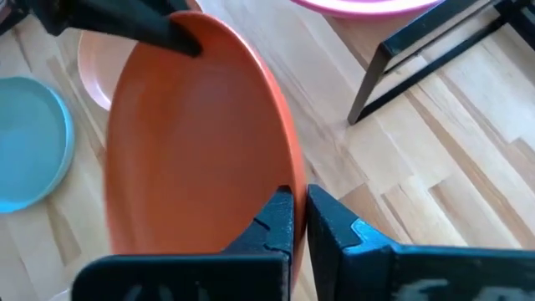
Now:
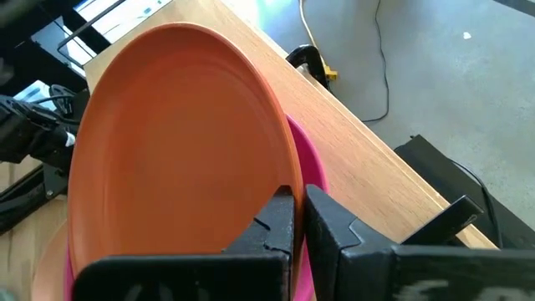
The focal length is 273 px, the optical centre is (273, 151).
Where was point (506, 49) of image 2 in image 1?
out of view
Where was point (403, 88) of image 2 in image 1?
out of view
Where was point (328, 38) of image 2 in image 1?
out of view
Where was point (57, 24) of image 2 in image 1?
out of view
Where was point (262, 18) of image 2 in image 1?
out of view
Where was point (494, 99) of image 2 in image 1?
out of view
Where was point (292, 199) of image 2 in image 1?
on the gripper
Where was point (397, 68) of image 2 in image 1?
out of view
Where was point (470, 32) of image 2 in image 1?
out of view
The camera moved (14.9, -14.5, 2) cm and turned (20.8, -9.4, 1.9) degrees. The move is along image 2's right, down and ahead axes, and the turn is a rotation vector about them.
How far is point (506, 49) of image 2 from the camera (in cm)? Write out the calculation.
Match in image 1: out of view, so can't triangulate
Depth by eye ≈ 125.4 cm
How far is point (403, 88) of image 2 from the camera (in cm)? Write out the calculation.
Match in image 1: out of view, so can't triangulate
Depth by eye ≈ 133.5 cm
